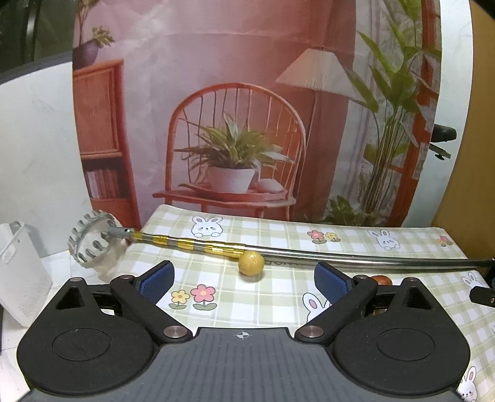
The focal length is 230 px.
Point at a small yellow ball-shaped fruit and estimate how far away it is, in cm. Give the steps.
Position in the image: (251, 263)
Edges: (248, 277), (254, 251)
Apparent size = √((254 - 248)² + (277 - 251)²) = 27 px
Physical size ≈ 4.7 cm
Distance from the camera = focal length × physical size / apparent size = 230 × 4.7 / 27 = 40.0 cm
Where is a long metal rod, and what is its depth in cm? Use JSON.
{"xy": [356, 258], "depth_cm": 41.9}
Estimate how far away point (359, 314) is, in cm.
7.1
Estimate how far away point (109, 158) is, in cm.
65.0
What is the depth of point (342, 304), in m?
0.073
